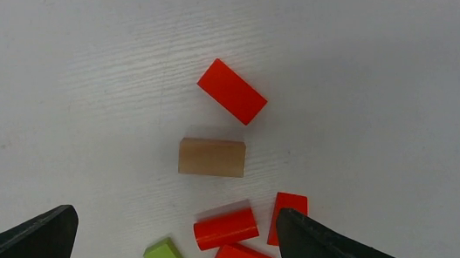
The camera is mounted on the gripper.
[request] With pixel rows counted downward from the top edge, which has the smaller row number, the tan block at (206, 157) or the red cylinder at (233, 227)?
[reply] the tan block
[request] To guard the tan block at (206, 157) against a sideways collision with the red rectangular block at (299, 200), on which side of the tan block at (206, 157) should a bumper go, left or right?
[reply] right
[request] If this image were projected onto a thin screen and watched from in front of the screen, would the tan block at (206, 157) appear to the left or right of the red rectangular block at (299, 200)?
[reply] left
